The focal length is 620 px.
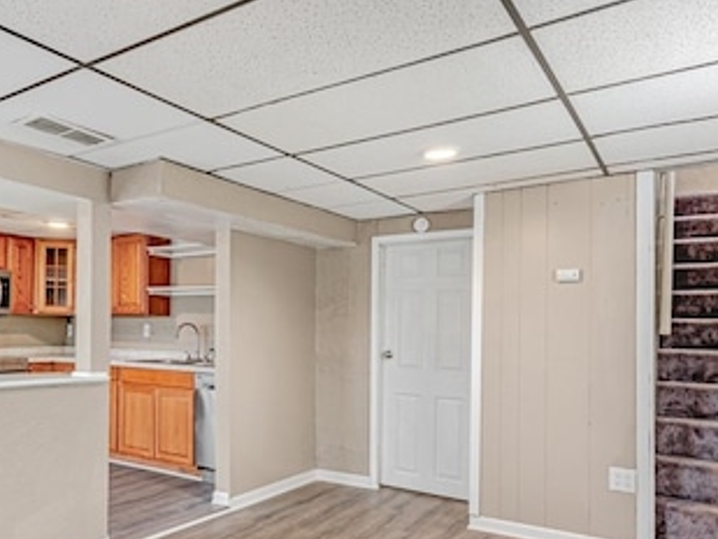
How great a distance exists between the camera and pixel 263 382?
185 inches

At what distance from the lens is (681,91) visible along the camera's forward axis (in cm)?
271

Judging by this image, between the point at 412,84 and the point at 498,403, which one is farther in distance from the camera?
the point at 498,403

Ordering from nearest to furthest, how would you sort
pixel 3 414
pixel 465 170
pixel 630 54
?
pixel 630 54
pixel 3 414
pixel 465 170

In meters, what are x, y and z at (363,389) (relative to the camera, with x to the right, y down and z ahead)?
(0.01, 1.03, 5.22)

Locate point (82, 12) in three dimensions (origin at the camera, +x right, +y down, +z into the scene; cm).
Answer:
(-82, -75, 181)

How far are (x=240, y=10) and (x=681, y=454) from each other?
385cm

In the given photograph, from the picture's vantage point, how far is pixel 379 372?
17.0 feet

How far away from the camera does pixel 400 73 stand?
2.37 meters

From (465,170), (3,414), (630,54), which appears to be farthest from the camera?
(465,170)

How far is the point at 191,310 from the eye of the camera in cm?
611

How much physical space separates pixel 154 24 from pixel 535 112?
1.67m

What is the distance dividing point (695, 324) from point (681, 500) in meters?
1.42

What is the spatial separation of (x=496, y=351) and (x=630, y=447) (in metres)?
0.96

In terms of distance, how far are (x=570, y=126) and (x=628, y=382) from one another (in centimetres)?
165

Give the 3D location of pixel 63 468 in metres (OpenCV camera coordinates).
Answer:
(-1.62, 1.08, 3.06)

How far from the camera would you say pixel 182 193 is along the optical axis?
135 inches

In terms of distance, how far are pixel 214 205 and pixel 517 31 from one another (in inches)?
83.1

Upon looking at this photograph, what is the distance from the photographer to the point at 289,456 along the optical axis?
4945 mm

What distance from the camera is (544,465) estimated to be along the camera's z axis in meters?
4.03

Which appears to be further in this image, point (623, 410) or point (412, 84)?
point (623, 410)

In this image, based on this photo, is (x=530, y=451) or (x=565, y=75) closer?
(x=565, y=75)

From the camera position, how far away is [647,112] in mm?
2948
